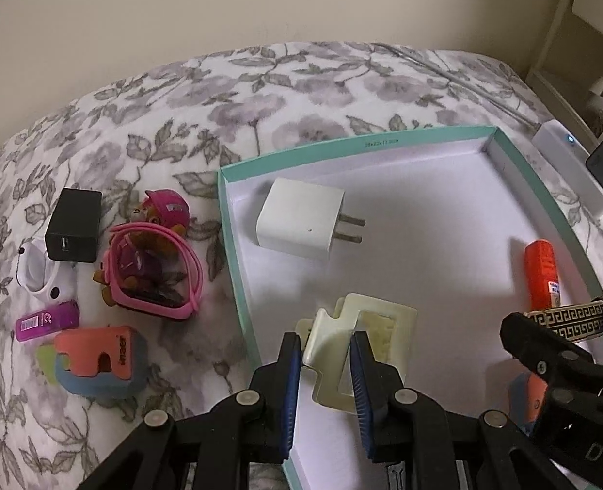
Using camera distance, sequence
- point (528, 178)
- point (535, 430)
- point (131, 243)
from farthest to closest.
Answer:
point (528, 178)
point (131, 243)
point (535, 430)

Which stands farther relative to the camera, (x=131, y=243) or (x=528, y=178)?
(x=528, y=178)

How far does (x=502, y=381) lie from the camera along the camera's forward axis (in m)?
0.134

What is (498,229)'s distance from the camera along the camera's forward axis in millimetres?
185

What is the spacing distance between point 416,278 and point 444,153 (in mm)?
119

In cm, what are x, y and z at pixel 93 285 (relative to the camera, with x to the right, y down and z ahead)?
(-15.3, 2.7, 17.8)

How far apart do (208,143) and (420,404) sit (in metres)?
0.241

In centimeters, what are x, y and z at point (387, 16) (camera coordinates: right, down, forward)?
(11.3, -32.7, 31.8)

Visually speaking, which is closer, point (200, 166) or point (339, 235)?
point (339, 235)

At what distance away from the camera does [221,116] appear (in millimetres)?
252

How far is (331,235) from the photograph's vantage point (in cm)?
15.6

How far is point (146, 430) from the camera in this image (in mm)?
62

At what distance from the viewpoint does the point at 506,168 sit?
0.678ft

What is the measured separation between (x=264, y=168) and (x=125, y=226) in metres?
0.094

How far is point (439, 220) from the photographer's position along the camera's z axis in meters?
0.189

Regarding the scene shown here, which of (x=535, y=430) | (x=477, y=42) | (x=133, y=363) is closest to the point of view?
(x=535, y=430)

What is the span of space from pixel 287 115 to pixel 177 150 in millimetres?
102

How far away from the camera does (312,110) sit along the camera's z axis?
25.2cm

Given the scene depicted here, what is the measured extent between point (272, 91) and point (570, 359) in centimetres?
30.7

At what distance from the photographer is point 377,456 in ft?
0.200

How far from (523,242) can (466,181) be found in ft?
0.218

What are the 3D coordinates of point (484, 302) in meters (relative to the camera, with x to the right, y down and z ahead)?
(0.114, 0.034, 0.159)

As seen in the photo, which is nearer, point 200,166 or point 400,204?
point 400,204
